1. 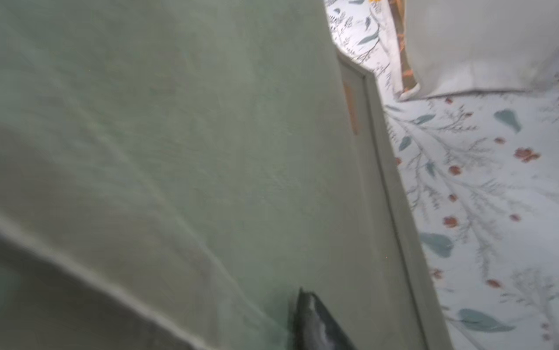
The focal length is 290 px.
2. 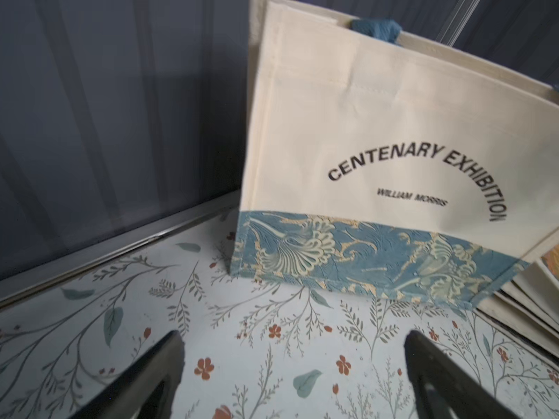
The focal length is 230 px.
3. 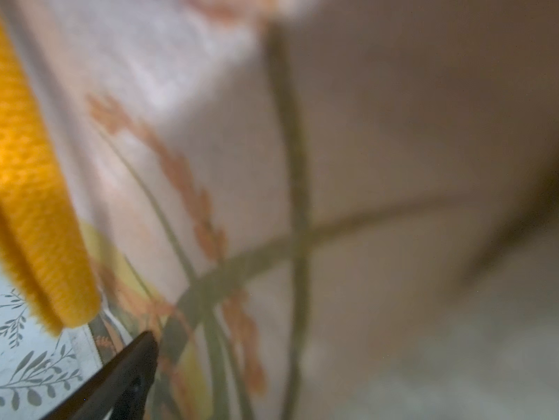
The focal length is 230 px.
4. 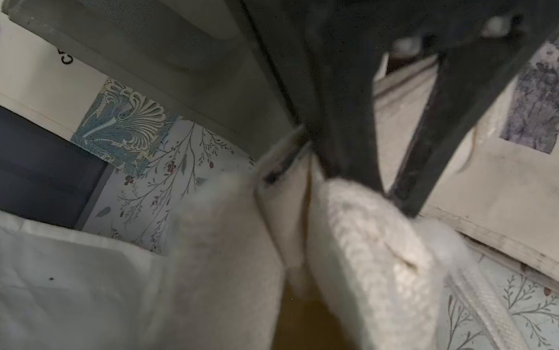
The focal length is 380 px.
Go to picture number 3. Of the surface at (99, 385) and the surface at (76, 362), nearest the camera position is the surface at (99, 385).
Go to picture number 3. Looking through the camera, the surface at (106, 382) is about 66 millimetres away.
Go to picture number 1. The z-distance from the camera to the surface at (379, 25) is 513 millimetres.
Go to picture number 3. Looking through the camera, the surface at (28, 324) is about 181 millimetres away.
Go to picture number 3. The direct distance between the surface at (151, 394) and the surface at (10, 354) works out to 128 millimetres.
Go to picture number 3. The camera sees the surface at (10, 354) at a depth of 166 millimetres.
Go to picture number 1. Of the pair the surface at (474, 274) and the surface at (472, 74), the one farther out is the surface at (472, 74).
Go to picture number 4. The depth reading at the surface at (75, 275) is 377 millimetres.
